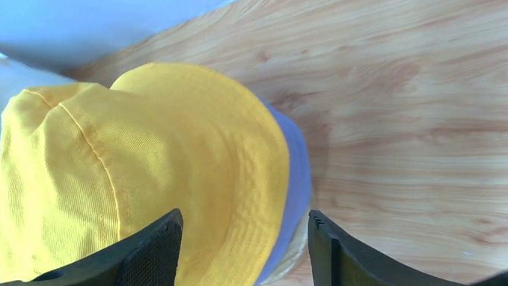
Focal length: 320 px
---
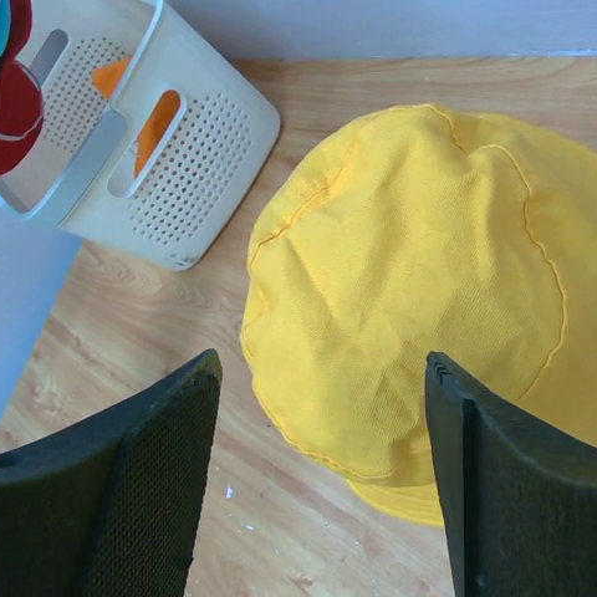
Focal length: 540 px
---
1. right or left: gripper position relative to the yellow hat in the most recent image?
Left.
